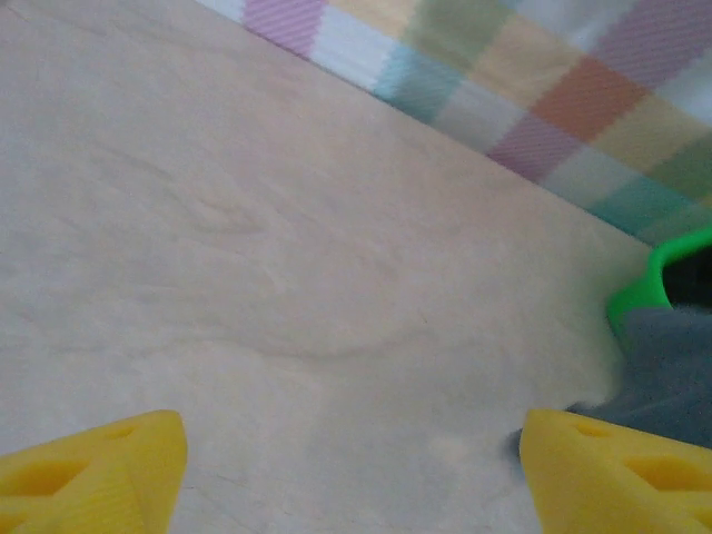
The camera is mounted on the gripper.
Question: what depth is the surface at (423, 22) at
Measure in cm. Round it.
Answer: 46

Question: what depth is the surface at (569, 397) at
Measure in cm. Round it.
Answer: 48

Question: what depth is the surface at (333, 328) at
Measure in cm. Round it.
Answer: 42

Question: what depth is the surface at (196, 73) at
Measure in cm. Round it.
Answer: 47

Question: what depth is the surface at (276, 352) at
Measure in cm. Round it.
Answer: 39

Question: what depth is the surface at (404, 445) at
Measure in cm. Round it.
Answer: 40

